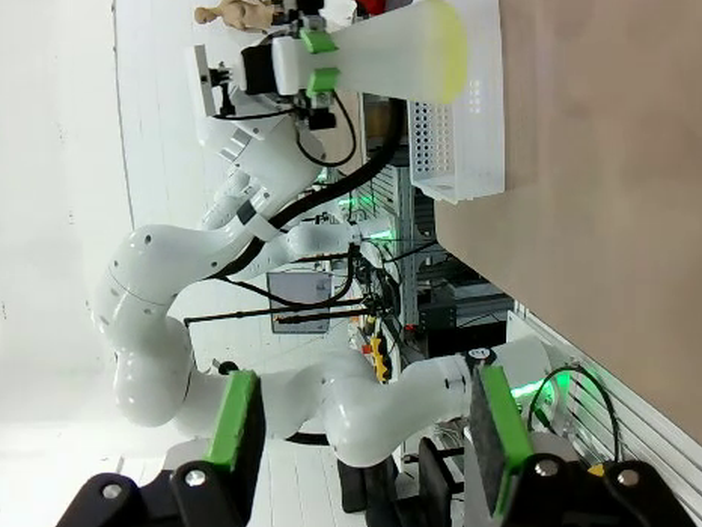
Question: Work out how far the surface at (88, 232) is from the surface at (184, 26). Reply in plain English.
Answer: It comes to 209 cm.

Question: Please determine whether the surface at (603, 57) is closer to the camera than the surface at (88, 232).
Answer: yes

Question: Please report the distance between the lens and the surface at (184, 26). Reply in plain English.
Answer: It's roughly 446 cm from the lens.

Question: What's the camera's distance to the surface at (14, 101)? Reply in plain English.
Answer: Approximately 408 cm.

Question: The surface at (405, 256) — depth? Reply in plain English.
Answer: The camera is 185 cm from the surface at (405, 256).

